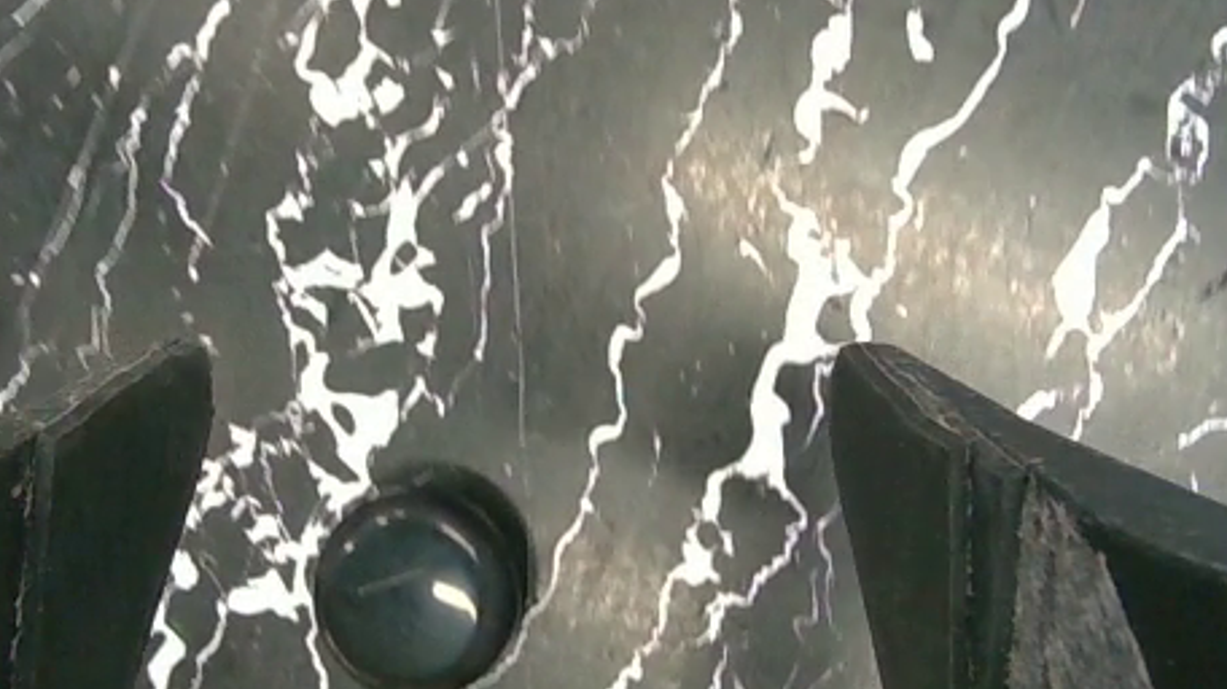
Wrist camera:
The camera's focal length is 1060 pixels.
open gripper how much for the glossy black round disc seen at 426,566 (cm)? 5.2 centimeters
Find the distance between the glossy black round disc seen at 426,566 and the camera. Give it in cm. Roughly 24.0 centimeters from the viewpoint.
